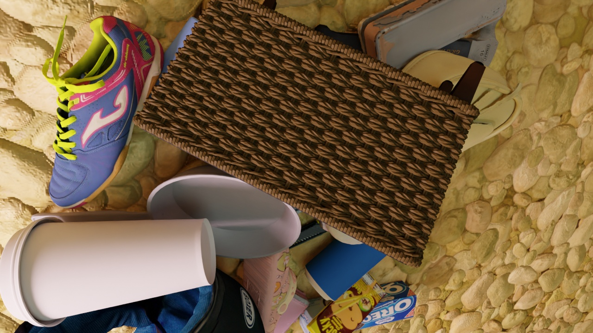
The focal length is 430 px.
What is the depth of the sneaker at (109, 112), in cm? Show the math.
Edge pixels: (128, 21), (55, 204)
Real size across the line of sight: about 23.2 cm
Apparent size = sqrt((128 - 55)^2 + (204 - 21)^2) = 197 px
Distance from the camera = focal length * real size / apparent size = 430 * 23.2 / 197 = 50.6 cm
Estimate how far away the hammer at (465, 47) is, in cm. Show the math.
Edge pixels: (315, 28), (495, 26)
Real size across the line of sight: about 27.3 cm
Apparent size = sqrt((495 - 315)^2 + (28 - 26)^2) = 180 px
Distance from the camera = focal length * real size / apparent size = 430 * 27.3 / 180 = 65.2 cm
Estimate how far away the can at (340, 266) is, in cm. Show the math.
Edge pixels: (320, 295), (373, 248)
Real size across the line of sight: about 12.4 cm
Apparent size = sqrt((373 - 320)^2 + (295 - 248)^2) = 71 px
Distance from the camera = focal length * real size / apparent size = 430 * 12.4 / 71 = 75.1 cm
